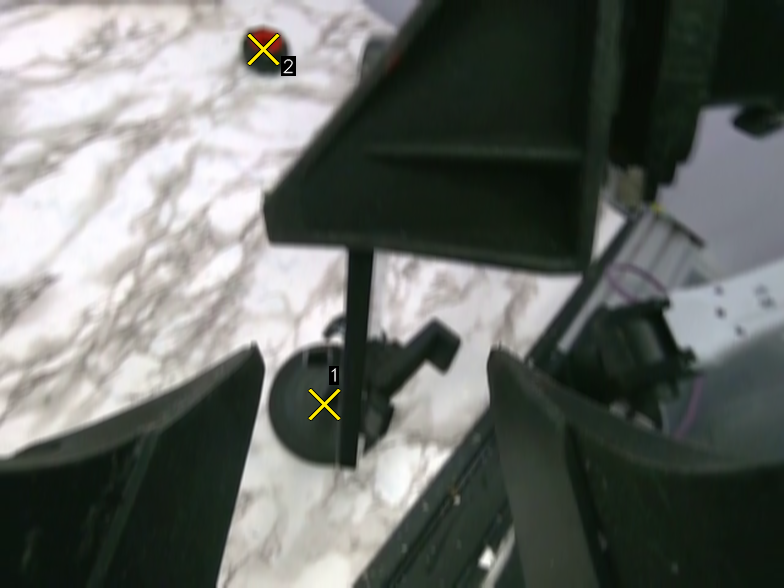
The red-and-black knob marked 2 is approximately 54 millimetres in width.
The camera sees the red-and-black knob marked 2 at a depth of 577 millimetres.
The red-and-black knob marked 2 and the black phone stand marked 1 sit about 435 millimetres from each other.
